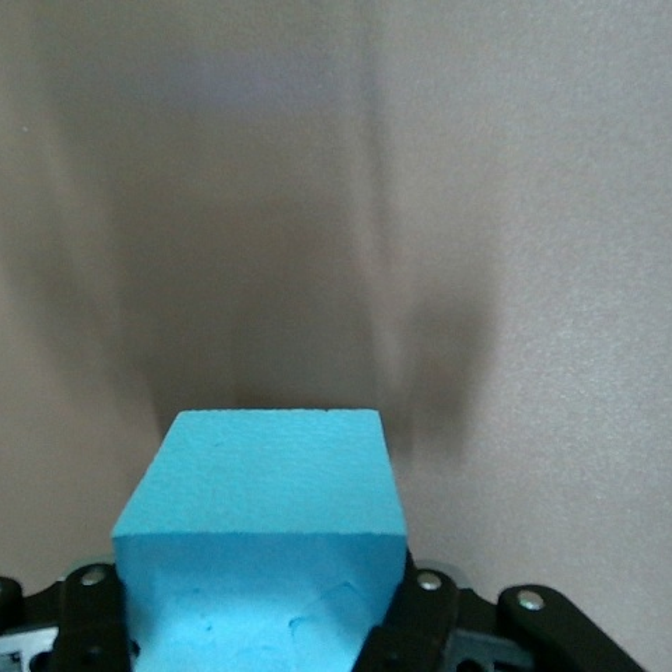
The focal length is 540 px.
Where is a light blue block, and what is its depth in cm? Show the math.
Location: (259, 542)
Endpoints: (114, 541), (405, 541)
Size in the image = 405 - 114 = 291 px
Real size ~ 5.7 cm
Distance from the camera = focal length * real size / size in the image = 540 * 5.7 / 291 = 10.6 cm
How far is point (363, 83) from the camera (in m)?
0.132
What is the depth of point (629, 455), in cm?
14.6
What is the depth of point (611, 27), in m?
0.118
